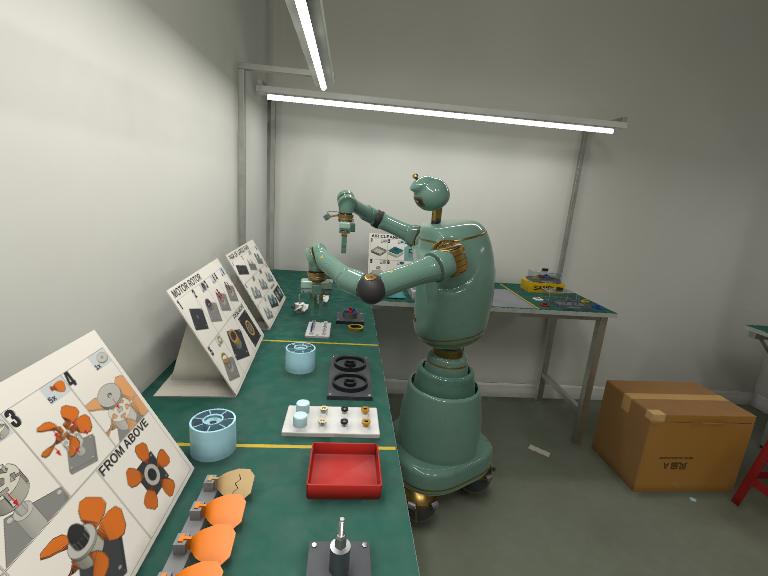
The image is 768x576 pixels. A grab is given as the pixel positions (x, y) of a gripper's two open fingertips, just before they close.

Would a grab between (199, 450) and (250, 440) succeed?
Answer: No

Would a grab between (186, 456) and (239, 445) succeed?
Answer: No

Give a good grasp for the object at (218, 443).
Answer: [[187, 437], [237, 429]]

